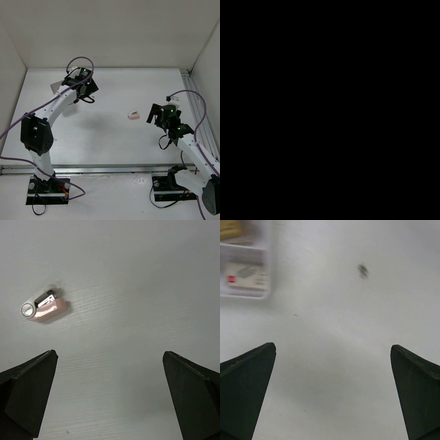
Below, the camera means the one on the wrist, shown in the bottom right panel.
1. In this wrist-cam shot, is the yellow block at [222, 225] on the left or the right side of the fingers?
left
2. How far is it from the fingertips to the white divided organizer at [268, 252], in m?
about 0.177 m
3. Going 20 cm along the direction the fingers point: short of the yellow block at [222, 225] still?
no
